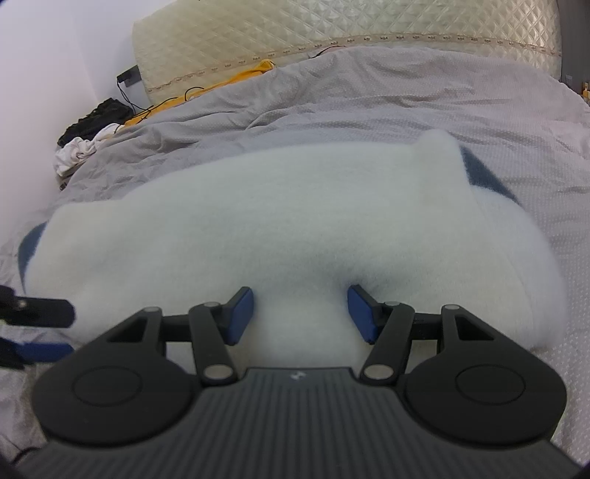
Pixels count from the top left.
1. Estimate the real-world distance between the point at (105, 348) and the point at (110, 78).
Around 157.7 cm, point to point.
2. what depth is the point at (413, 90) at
54.6 cm or so.
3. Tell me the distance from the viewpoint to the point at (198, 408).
I'd estimate 4.6 cm.
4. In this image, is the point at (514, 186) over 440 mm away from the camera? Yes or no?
No
